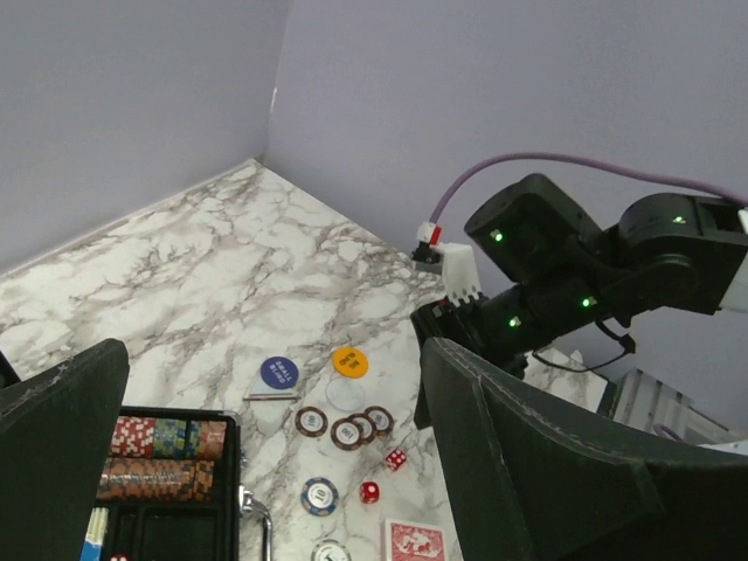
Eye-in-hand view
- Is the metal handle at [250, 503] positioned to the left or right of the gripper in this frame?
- left
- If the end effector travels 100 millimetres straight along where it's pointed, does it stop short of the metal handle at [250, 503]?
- no
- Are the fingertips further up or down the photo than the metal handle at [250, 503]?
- up
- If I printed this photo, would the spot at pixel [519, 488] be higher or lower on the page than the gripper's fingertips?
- lower
